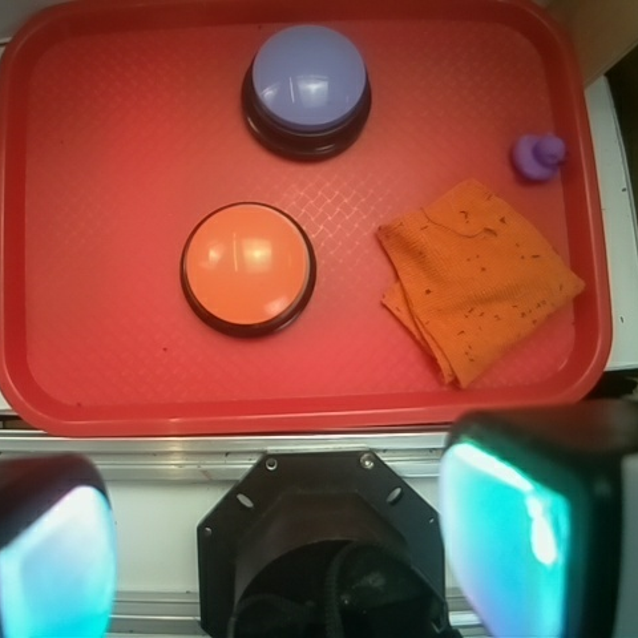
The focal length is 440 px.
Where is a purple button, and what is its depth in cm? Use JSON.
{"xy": [310, 76], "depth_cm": 29.3}
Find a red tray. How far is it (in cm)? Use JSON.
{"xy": [124, 140], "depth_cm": 32.2}
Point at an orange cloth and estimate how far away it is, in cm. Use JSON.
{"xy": [491, 278], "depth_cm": 30.0}
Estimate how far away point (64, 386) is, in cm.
30.8
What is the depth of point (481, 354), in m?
0.297
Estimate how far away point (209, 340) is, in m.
0.311
